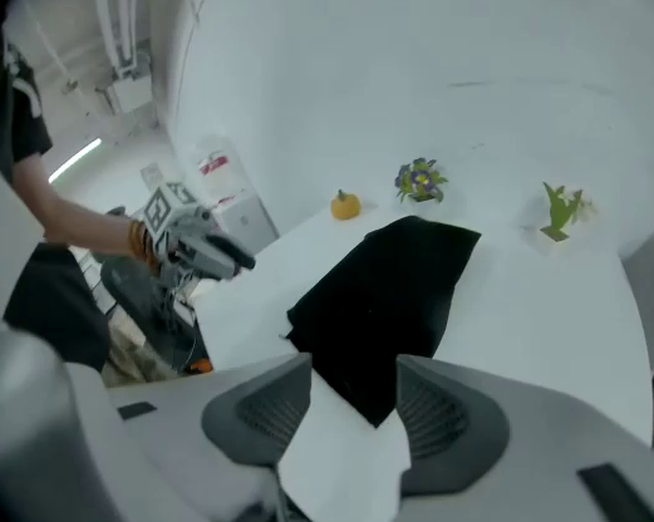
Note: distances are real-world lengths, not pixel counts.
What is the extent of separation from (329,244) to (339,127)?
374mm

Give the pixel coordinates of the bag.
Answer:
(387, 292)

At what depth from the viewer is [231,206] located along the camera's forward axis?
119.1cm

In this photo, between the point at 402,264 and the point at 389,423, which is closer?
the point at 389,423

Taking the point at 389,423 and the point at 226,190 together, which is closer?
the point at 389,423

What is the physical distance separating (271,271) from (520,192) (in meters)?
0.621

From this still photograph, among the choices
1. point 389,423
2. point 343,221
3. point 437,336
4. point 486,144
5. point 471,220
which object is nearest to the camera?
point 389,423

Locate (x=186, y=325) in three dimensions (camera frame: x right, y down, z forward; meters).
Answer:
(-0.729, 0.329, 0.851)

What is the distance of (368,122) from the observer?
1.443 feet

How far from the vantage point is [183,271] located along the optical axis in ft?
0.836

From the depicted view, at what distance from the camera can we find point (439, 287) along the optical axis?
9.60 inches

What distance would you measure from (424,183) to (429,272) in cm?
21.1

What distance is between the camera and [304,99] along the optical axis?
0.538 meters

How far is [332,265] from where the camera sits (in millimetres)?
431

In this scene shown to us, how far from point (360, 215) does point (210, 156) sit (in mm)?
1137

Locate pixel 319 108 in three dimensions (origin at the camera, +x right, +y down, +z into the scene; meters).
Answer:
(-0.038, -0.499, 0.521)

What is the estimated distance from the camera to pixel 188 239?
245 mm

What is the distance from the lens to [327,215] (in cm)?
67.7
